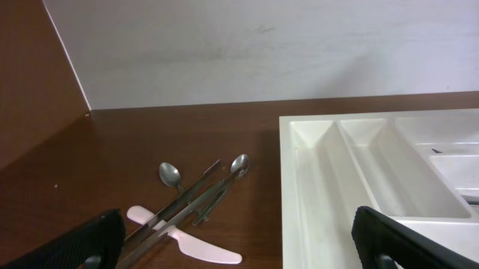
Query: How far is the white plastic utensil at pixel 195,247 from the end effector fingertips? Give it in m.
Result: About 0.207 m.
